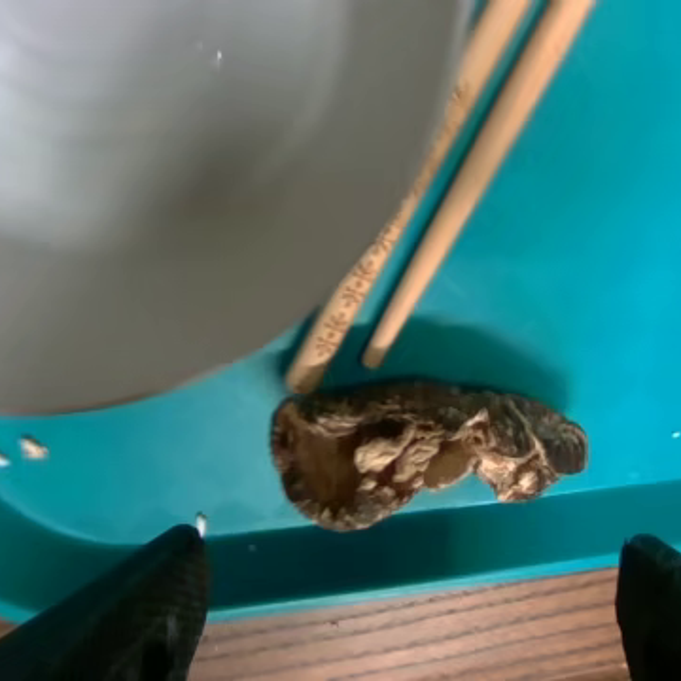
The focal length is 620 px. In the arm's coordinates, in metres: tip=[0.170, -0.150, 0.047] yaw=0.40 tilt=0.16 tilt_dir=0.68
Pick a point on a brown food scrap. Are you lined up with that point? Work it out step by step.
Brown food scrap: at (373, 443)
Spot straight below the gripper: (386, 436)
Error right in the image ≈ -0.003 m
Error up in the image ≈ -0.002 m
Image right, in the arm's axes = (cos(yaw), sin(yaw)) = (cos(0.40), sin(0.40)) = (0.921, 0.389)
Image up, in the arm's axes = (-sin(yaw), cos(yaw)) = (-0.389, 0.921)
Move = error right × image right + error up × image up = -0.003 × (0.921, 0.389) + (-0.002) × (-0.389, 0.921) = (-0.002, -0.003) m
Goal = tip + move = (0.170, -0.150) + (-0.002, -0.003) = (0.168, -0.153) m
Length of the move = √((-0.002)² + (-0.003)²) = 0.004 m
Lined up (within 0.02 m)? 0.004 < 0.02, so yes
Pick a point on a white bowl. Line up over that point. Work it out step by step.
White bowl: at (114, 171)
Spot straight below the gripper: (386, 436)
Error right in the image ≈ -0.050 m
Error up in the image ≈ 0.051 m
Image right, in the arm's axes = (cos(yaw), sin(yaw)) = (cos(0.40), sin(0.40)) = (0.921, 0.389)
Image up, in the arm's axes = (-sin(yaw), cos(yaw)) = (-0.389, 0.921)
Move = error right × image right + error up × image up = -0.050 × (0.921, 0.389) + 0.051 × (-0.389, 0.921) = (-0.066, 0.028) m
Goal = tip + move = (0.170, -0.150) + (-0.066, 0.028) = (0.104, -0.122) m
Length of the move = √((-0.066)² + 0.028²) = 0.072 m
Lined up before the move (within 0.02 m)? 0.072 ≥ 0.02, so no
